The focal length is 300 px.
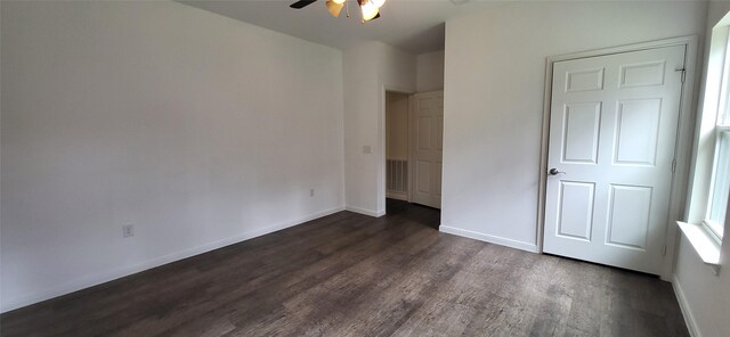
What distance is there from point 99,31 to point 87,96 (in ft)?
1.84

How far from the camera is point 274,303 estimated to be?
90.7 inches

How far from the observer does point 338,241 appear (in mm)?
3543

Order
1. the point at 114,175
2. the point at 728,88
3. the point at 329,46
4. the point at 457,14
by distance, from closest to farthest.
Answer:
the point at 728,88 → the point at 114,175 → the point at 457,14 → the point at 329,46

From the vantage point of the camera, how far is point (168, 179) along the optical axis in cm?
300

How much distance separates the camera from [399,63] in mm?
4727

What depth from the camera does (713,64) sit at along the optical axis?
210 cm

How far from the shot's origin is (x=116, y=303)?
7.61ft

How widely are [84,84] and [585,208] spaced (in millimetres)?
4574

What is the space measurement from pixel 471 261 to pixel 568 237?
0.98 meters

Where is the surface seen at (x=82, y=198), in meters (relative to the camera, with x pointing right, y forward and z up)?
(-2.39, 2.51, -0.26)

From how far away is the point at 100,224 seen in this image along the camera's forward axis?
8.57ft

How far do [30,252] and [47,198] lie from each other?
420 mm

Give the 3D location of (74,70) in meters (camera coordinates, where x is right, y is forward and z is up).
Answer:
(-2.36, 2.41, 0.80)

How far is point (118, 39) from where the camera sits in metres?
2.60

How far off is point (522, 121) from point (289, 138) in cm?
286

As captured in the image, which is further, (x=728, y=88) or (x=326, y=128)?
(x=326, y=128)

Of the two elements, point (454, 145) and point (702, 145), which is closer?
point (702, 145)

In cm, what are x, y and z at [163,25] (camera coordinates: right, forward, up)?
(-194, 285, 138)

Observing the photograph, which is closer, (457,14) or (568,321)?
(568,321)

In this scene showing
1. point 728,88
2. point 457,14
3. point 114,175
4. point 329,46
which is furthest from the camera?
point 329,46

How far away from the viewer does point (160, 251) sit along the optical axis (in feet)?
9.80

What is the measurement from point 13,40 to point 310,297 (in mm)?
2886
